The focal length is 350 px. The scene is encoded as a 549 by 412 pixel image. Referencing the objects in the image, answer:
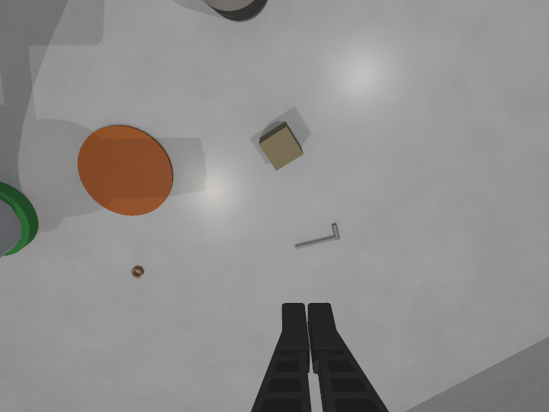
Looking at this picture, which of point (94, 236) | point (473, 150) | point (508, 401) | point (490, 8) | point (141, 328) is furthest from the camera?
point (508, 401)

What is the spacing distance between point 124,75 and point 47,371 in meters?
0.44

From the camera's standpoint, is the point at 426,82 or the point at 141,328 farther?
the point at 141,328

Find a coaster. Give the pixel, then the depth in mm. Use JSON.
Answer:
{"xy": [125, 170], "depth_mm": 396}

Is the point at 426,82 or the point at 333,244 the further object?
the point at 333,244

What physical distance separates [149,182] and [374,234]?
0.27 metres

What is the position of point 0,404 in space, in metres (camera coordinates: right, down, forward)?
(-0.420, 0.304, 0.544)

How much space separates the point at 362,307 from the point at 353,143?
22.1 centimetres

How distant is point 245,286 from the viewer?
45.9 centimetres

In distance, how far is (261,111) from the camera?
37.4 centimetres

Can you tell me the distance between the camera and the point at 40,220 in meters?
0.42

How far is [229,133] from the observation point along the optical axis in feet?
1.26

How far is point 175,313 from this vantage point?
18.74 inches

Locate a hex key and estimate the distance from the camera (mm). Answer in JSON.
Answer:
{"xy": [322, 240], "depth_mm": 428}

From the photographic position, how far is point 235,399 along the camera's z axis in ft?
1.76

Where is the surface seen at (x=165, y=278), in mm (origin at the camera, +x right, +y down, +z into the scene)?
(-139, 92, 455)

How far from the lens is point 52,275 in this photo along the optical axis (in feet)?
1.49

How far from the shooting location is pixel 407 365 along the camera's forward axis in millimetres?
510

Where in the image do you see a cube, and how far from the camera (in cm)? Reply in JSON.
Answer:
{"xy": [280, 146], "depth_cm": 35.5}

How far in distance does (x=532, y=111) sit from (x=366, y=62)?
0.19 m

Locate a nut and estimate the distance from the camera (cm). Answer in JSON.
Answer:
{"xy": [136, 273], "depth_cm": 44.9}
